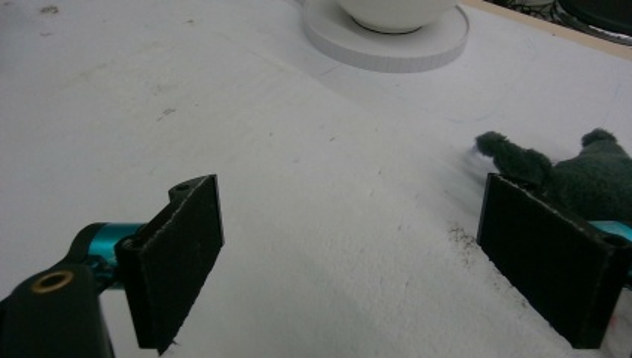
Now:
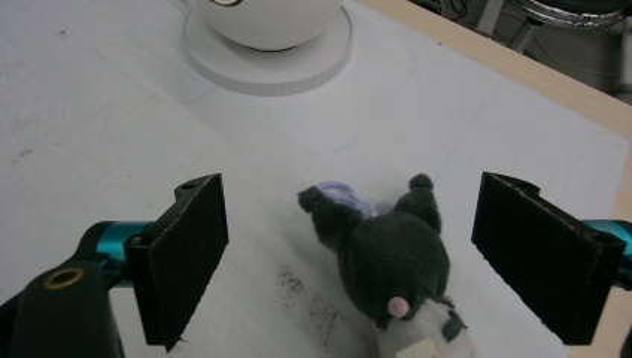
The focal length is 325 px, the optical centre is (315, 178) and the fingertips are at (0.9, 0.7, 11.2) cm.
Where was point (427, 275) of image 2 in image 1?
out of view
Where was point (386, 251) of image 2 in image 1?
[620, 180]
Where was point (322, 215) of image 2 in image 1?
[513, 155]
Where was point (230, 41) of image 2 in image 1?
[353, 21]
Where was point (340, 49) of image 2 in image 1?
[460, 34]
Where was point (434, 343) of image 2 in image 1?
out of view
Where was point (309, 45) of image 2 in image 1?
[428, 30]
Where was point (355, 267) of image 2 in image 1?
[574, 202]
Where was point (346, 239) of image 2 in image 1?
[546, 178]
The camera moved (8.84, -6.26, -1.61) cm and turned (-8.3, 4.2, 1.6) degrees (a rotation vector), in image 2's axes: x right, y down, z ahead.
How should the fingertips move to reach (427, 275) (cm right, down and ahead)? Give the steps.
Match in image 1: out of view, so can't triangulate
Depth ≈ 16.9 cm
Right of the camera = (x - centre x) · depth / focal length = (427 - 315) · 16.9 / 325 = 5.8 cm
Down from the camera = (y - centre y) · depth / focal length = (275 - 178) · 16.9 / 325 = 5.0 cm
From the fingertips = (right, down, depth) - fingertips = (5.8, 5.0, 16.9) - (0.9, 0.7, 11.2) = (4.9, 4.3, 5.7) cm
Between the fingers? no
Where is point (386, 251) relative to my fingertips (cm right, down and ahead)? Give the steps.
Match in image 1: (620, 180)
Lens distortion: small
Without the rotation = (620, 180) rotated by (8.3, -4.2, -1.6) degrees = (580, 126)
Disparity in x = 580 - 386 = 194 px
Pixels from centre = 580 - 315 = 265 px
Depth = (focal length · move right - pixels from centre · move ahead) / disparity = (325 · 8.84 - 265 · (-1.61)) / 194 = (2873 - (-426.65)) / 194 = 3299.65 / 194 = 17.0 cm
Right of the camera = (x - centre x) · depth / focal length = (386 - 315) · 17.0 / 325 = 3.7 cm
Down from the camera = (y - centre y) · depth / focal length = (251 - 178) · 17.0 / 325 = 3.8 cm
From the fingertips = (right, down, depth) - fingertips = (3.7, 3.8, 17.0) - (0.9, 0.7, 11.2) = (2.8, 3.1, 5.8) cm
Between the fingers? no
